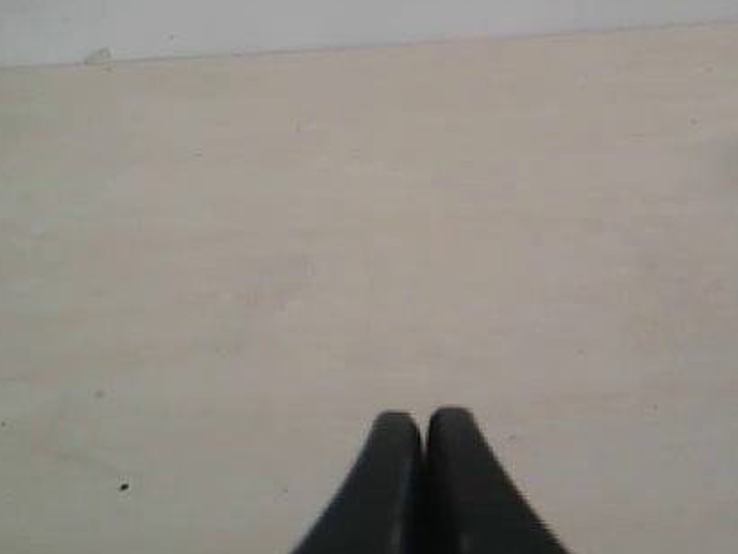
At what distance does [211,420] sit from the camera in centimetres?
37.2

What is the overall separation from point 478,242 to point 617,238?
0.072 m

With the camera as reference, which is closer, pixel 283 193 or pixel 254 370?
pixel 254 370

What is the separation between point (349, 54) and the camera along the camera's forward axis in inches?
26.00

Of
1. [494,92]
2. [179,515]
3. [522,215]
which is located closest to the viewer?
[179,515]

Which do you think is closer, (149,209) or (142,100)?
(149,209)

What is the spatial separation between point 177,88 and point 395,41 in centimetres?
16.5

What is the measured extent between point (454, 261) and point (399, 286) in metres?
0.033

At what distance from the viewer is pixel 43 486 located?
35.2 centimetres

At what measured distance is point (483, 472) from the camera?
0.098 m

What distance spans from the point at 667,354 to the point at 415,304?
0.383 feet

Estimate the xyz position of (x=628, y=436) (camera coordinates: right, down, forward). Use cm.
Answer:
(10.1, 6.2, 34.2)

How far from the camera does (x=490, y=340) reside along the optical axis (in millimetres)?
393

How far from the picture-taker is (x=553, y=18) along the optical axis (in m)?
0.648

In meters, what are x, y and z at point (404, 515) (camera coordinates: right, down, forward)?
(0.004, 0.024, 0.089)

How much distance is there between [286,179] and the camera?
522 mm

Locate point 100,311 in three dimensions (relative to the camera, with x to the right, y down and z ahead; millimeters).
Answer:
(-129, 16, 438)

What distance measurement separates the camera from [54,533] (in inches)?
13.14

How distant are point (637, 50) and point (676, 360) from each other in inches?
13.02

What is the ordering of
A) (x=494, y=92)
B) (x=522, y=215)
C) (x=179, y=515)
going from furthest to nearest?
(x=494, y=92), (x=522, y=215), (x=179, y=515)

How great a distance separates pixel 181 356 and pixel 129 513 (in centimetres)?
8.6

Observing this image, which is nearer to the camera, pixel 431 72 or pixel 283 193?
pixel 283 193

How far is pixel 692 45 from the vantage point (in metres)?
0.627
